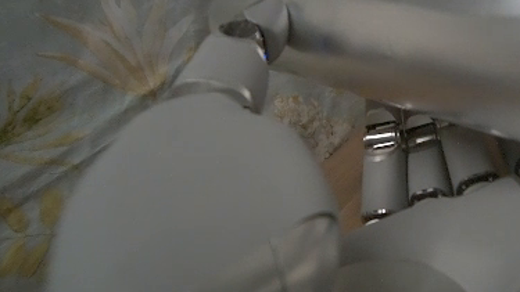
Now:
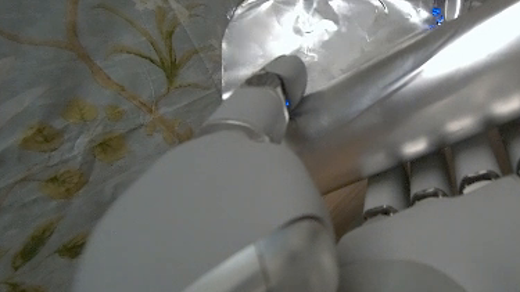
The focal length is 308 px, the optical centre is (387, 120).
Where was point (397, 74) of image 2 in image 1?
moved
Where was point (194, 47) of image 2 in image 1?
out of view
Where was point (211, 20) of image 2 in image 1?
out of view
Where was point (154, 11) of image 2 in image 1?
out of view
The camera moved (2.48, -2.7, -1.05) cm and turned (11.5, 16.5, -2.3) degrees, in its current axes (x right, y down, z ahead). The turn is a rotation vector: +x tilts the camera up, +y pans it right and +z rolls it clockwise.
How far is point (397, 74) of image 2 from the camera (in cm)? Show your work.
Same point in image 1: it moved, so can't triangulate
Depth by eye ≈ 10.0 cm
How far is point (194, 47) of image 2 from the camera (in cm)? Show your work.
Same point in image 1: out of view, so can't triangulate
Depth by eye ≈ 45.5 cm
